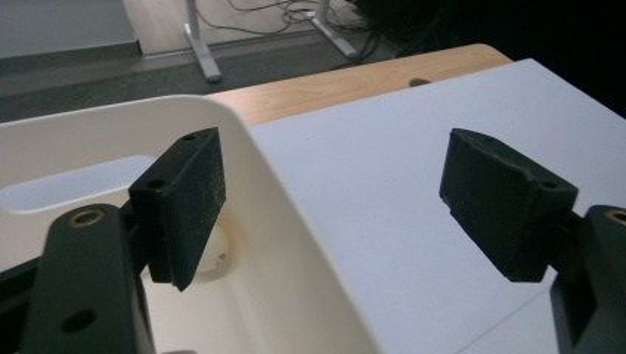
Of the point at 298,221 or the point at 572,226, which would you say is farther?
the point at 298,221

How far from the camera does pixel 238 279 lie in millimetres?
262

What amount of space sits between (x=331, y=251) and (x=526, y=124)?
37.4 cm

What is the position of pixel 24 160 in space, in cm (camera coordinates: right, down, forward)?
(-14.8, -0.9, 16.3)

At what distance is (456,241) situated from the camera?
0.32 meters

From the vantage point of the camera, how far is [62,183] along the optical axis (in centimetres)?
31.2

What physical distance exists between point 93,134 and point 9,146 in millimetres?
35

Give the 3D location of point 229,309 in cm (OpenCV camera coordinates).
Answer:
(-6.5, 10.3, 24.9)

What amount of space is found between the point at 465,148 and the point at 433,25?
1.69m

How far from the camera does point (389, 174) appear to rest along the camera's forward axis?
1.194 feet

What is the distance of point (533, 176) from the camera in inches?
3.01

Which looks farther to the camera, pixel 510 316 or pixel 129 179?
pixel 129 179

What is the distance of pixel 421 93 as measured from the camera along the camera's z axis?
481 mm

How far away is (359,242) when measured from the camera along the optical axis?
0.30 meters

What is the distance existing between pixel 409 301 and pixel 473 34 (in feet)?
5.14

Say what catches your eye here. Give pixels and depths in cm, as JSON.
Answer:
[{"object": "tub", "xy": [310, 244], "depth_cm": 13.9}]

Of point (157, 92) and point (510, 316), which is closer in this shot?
point (510, 316)

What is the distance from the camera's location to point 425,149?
40.0 centimetres
